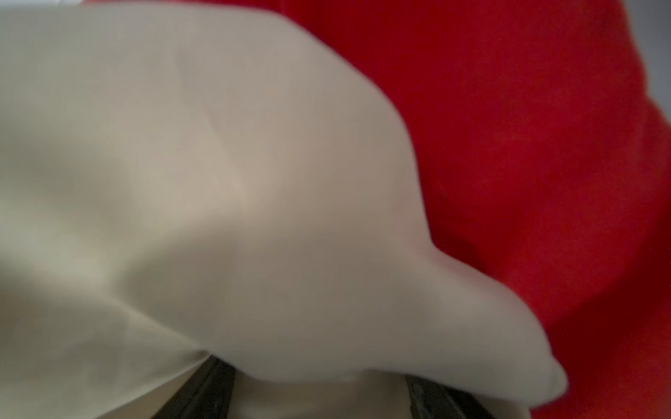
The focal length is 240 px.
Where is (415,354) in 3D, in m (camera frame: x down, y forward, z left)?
(0.044, 0.080, -0.026)

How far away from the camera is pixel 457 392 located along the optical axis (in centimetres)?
6.4

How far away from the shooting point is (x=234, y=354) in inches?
3.39

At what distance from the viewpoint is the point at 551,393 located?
0.09 m

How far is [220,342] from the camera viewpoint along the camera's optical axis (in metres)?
0.09

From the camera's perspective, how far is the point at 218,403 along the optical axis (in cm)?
7.6

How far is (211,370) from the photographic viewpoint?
7.3cm

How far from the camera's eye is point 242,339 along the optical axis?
0.09m

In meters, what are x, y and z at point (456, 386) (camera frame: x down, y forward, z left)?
(0.054, 0.080, -0.039)

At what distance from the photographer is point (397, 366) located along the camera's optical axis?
85 millimetres

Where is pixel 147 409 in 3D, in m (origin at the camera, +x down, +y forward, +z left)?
(0.071, 0.084, 0.071)

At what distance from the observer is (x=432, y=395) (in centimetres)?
6.7
